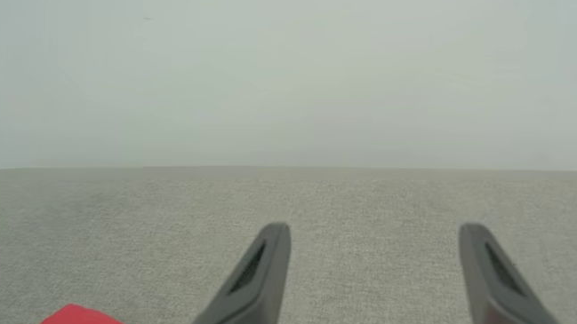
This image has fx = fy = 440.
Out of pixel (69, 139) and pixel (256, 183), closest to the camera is pixel (256, 183).
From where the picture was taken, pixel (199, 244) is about 407 mm away.
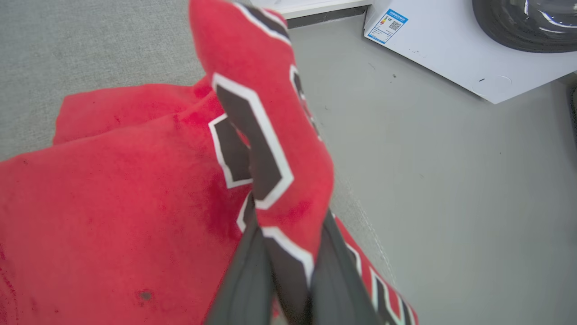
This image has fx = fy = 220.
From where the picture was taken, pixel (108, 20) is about 173 mm away.
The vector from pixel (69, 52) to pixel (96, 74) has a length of 28 mm.
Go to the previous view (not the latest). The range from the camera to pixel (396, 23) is 590 mm.
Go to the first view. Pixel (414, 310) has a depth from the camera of 293 mm.
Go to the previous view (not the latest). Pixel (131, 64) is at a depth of 739 mm.
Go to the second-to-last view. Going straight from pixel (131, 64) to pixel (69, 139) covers 207 mm.
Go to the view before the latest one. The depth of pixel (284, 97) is 683 mm.
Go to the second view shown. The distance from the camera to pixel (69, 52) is 157 mm.
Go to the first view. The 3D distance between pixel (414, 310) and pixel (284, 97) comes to 449 mm.
